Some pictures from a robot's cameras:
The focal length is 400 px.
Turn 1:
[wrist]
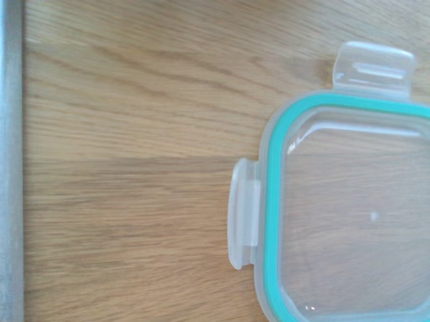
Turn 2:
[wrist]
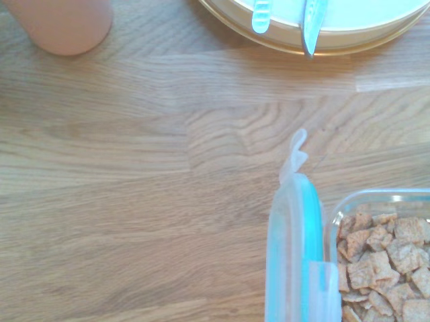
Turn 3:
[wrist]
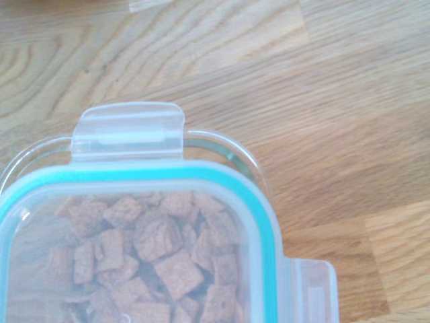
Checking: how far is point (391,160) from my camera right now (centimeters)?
21.8 cm
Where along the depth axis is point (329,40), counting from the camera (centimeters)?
23.3 cm
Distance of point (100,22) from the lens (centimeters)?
25.5 cm
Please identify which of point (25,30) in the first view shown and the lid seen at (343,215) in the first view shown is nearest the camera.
Point (25,30) in the first view shown
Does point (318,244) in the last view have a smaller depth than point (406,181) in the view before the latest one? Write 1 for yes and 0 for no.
1
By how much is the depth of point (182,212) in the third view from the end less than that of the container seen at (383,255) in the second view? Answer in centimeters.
11.5 cm
